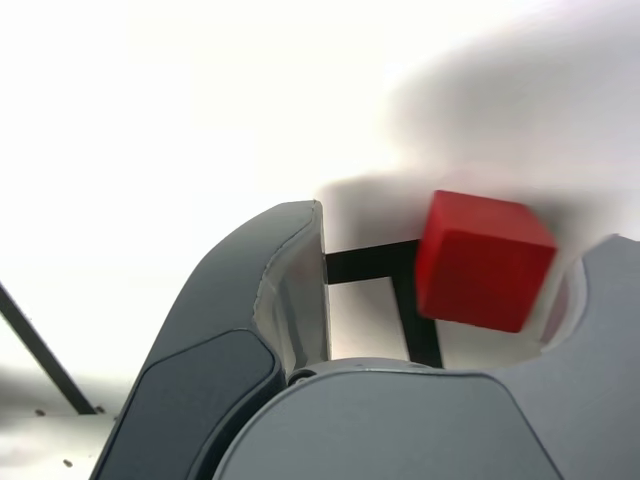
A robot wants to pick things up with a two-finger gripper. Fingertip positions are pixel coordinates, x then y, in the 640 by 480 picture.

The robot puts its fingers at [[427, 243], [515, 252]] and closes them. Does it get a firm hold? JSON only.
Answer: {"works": false, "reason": "too_narrow"}

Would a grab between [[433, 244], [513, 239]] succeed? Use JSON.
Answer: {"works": false, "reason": "too_narrow"}

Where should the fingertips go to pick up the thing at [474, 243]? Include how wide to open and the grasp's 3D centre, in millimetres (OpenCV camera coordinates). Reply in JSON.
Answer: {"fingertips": [[383, 238], [563, 257]], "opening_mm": 76, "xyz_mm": [67, 3, 171]}

